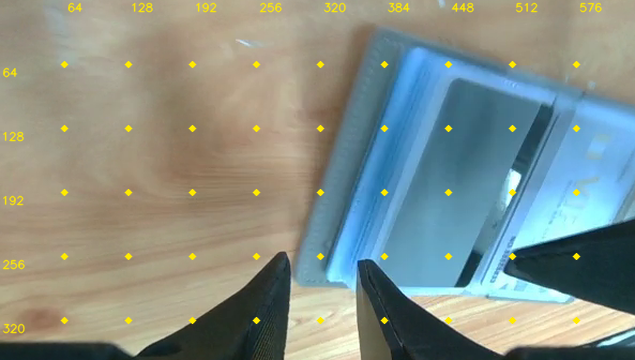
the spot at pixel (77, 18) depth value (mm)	137
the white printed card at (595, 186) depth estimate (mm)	202
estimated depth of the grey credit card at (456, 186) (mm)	184
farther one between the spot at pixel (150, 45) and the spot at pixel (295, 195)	spot at pixel (295, 195)
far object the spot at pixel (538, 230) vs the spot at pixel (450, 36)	spot at pixel (538, 230)
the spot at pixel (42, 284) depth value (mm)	164
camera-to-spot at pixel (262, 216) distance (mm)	177
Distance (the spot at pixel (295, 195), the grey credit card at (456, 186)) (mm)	64
